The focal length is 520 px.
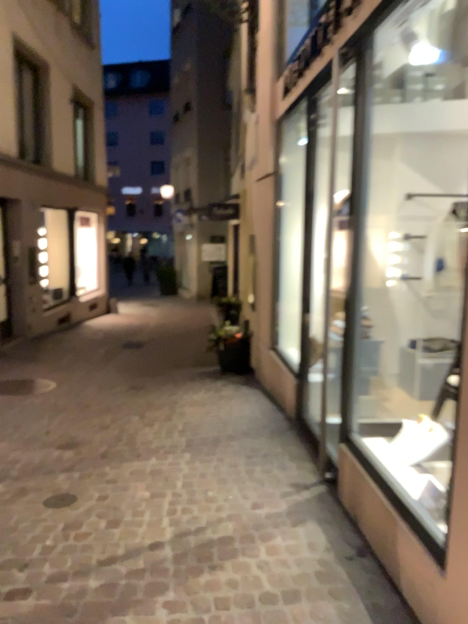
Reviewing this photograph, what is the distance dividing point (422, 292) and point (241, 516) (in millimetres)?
2957

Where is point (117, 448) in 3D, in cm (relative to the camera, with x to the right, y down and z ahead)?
(-82, 101, 369)

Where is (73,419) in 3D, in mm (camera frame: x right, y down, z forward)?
(-1347, 962, 4406)

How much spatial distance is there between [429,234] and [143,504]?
3409 mm

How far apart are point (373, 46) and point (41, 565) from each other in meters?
2.88

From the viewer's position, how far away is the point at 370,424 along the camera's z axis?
4129 mm

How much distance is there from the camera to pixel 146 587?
7.05 ft

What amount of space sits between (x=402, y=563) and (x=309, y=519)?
0.67m

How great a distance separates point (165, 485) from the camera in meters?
3.09

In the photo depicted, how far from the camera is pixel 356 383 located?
3.03 meters

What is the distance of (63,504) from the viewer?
2867mm

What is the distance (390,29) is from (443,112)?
85.8 inches

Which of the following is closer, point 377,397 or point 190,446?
point 190,446

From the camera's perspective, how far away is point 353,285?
9.22 feet

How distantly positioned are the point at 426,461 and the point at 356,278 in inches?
40.8

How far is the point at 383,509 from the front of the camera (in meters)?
2.31

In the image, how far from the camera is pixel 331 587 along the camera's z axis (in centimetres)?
213

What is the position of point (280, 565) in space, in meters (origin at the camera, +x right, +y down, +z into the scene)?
(0.21, 1.14, 2.29)

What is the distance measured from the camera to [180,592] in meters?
2.12
